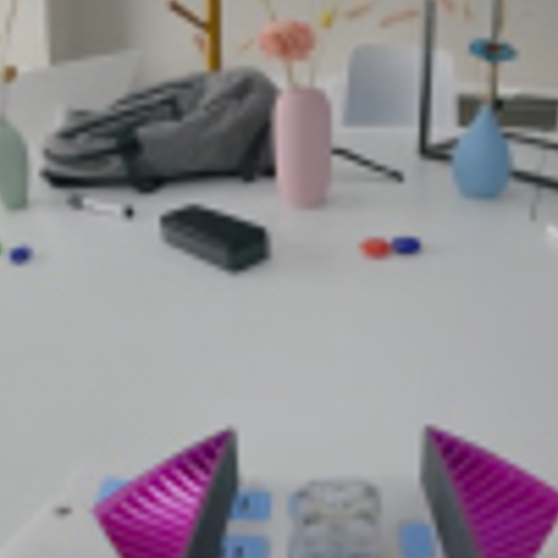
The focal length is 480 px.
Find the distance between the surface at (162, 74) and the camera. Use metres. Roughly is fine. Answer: about 2.94 m
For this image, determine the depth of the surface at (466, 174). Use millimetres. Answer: about 707 mm
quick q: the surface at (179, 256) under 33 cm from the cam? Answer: no
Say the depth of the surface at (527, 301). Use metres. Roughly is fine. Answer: about 0.44 m
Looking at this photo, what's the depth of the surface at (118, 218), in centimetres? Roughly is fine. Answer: about 71 cm
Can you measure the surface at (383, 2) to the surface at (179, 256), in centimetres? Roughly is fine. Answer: about 276 cm
